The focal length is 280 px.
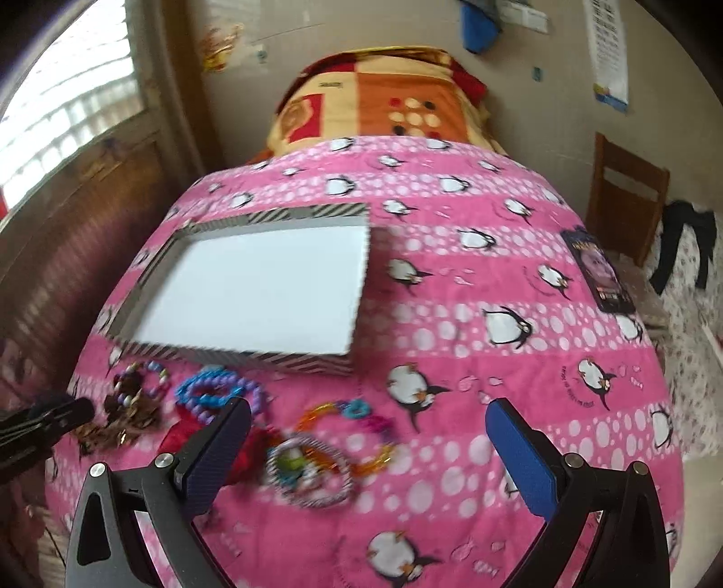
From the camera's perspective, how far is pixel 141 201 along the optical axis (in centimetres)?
50.5

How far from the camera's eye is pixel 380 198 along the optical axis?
409 millimetres

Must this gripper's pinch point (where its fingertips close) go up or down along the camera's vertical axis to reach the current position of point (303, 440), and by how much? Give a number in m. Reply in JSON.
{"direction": "down", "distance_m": 0.052}

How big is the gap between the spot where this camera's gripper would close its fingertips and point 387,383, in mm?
101

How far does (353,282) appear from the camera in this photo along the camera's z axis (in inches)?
11.82

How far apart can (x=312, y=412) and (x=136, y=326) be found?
0.292m

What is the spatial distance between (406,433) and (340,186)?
0.398 metres

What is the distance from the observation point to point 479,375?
0.733 feet

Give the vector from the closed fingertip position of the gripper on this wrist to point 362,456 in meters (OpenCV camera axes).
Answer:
(-0.002, 0.065, 0.062)

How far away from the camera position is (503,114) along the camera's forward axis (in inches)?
22.75

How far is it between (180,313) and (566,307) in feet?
1.530

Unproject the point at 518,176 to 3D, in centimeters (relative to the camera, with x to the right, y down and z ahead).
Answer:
(29.1, -27.2, 41.5)

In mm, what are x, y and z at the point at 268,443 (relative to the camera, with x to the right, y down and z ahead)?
(-74, 94, 191)

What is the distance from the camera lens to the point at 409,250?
32.9 cm

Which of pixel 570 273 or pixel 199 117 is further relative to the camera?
pixel 199 117

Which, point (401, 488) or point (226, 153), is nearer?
point (401, 488)

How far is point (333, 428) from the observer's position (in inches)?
8.17

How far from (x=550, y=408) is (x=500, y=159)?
50.1 cm

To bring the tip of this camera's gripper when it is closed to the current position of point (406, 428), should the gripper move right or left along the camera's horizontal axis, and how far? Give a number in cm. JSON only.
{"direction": "right", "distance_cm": 3.2}

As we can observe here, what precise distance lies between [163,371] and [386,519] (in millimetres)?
262

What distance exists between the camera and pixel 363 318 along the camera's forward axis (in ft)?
0.892

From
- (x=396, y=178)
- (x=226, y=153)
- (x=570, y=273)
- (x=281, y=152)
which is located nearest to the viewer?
(x=570, y=273)

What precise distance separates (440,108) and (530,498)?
0.702 m

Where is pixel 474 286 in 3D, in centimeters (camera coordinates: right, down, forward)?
(12.1, -3.8, 28.7)

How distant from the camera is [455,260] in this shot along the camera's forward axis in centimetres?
31.3

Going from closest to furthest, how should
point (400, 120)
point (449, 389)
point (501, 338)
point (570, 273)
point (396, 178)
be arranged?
1. point (449, 389)
2. point (501, 338)
3. point (570, 273)
4. point (396, 178)
5. point (400, 120)

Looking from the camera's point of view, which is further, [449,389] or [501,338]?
[501,338]
